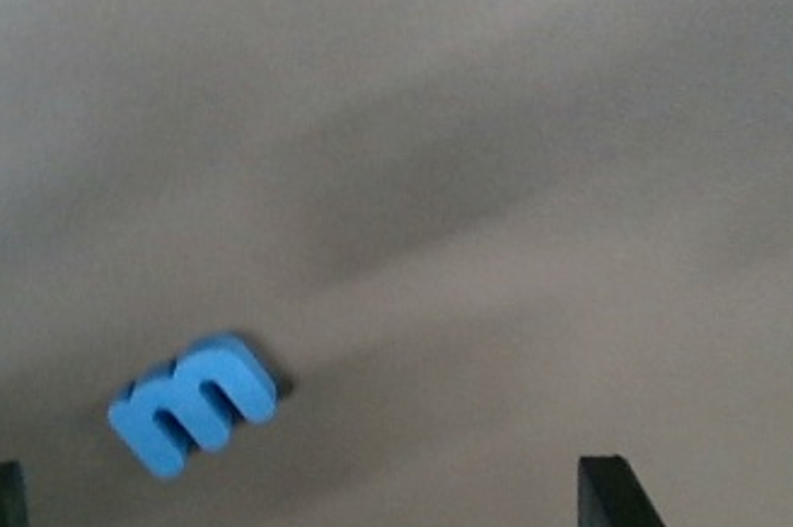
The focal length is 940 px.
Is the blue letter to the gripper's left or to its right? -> left
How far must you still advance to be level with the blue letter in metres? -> 0.057
